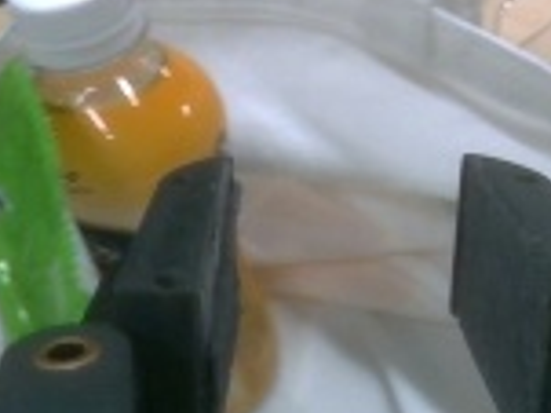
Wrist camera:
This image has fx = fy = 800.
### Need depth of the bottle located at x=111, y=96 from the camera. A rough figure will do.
Depth: 192 millimeters.

